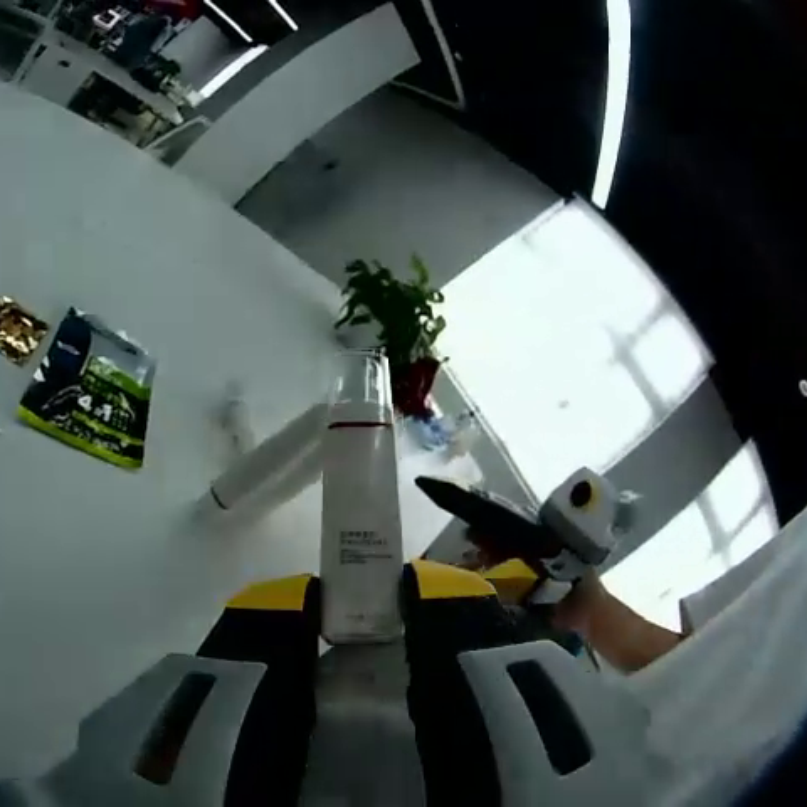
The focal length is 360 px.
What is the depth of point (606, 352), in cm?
205.1
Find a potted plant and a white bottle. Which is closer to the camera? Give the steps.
Potted plant: at (384, 301), depth: about 101.3 cm
White bottle: at (360, 500), depth: about 11.7 cm
Compare the depths: 11.7 < 101.3
Closer: white bottle
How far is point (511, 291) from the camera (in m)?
2.37
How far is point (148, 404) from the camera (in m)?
0.30
